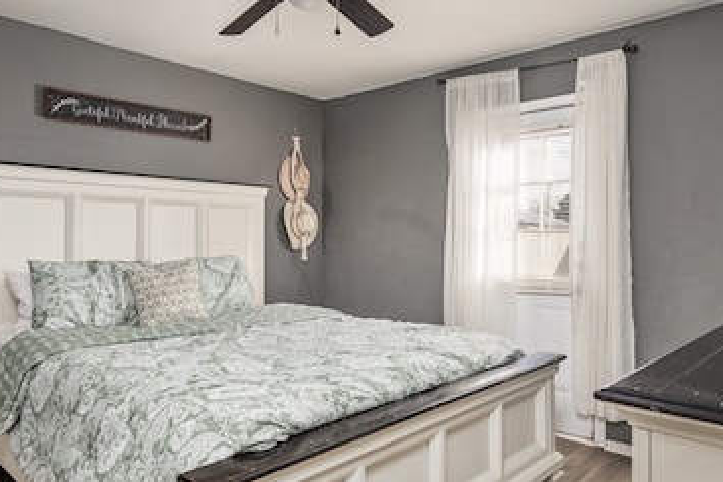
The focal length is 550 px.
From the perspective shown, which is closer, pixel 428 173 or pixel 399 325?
pixel 399 325

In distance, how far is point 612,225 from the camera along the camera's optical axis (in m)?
3.46

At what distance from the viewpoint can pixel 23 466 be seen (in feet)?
6.85

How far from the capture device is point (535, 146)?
388 cm

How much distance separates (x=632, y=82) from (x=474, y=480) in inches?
98.5

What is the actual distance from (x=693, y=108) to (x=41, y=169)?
3664 mm

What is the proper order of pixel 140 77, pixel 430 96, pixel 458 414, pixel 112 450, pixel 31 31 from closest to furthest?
pixel 112 450 → pixel 458 414 → pixel 31 31 → pixel 140 77 → pixel 430 96

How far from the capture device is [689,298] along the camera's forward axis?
3.37 metres

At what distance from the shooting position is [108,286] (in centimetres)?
283

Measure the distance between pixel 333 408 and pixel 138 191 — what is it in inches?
90.4

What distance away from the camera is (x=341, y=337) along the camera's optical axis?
8.90 feet

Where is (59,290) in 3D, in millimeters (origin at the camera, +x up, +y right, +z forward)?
(-258, -1571, 2638)

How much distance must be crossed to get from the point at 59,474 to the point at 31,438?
1.14 ft

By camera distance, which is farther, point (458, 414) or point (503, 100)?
point (503, 100)

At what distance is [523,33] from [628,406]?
296 centimetres

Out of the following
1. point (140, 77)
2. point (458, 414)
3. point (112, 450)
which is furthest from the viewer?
point (140, 77)

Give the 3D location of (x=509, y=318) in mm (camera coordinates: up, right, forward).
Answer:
(-515, 944, 3846)

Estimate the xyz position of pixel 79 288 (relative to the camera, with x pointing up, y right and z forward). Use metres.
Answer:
(-0.25, -1.50, 2.71)

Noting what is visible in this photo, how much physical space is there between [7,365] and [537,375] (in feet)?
8.10

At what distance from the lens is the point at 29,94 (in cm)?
296

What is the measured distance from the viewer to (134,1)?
2746 mm

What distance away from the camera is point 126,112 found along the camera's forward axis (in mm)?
3433

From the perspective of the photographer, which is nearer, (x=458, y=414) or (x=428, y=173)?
(x=458, y=414)
